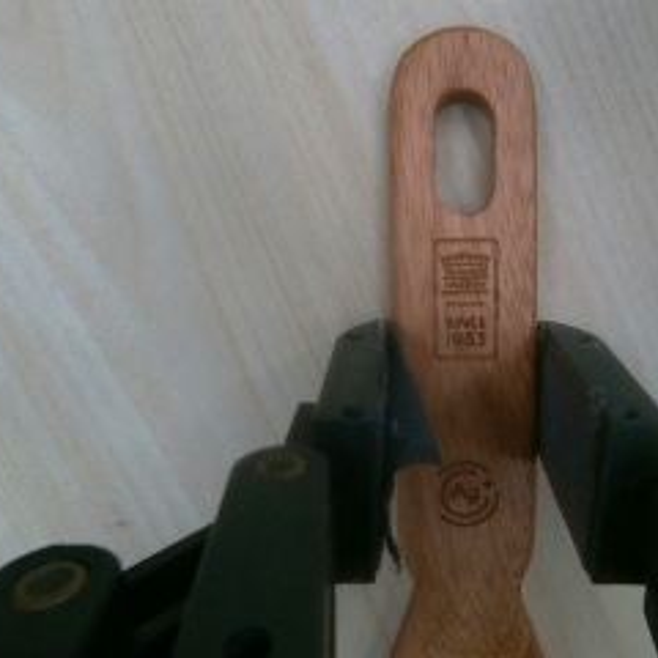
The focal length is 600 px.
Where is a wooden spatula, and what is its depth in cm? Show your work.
Location: (461, 256)
Edges: (404, 343), (536, 342)
Size in the image = √((536 - 404)² + (343 - 342)²) = 132 px
Real size ≈ 1.9 cm
Depth = focal length · real size / size in the image = 600 · 1.9 / 132 = 8.6 cm
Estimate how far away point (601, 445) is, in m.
0.070
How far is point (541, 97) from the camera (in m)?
0.106
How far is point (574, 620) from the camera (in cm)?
12.1
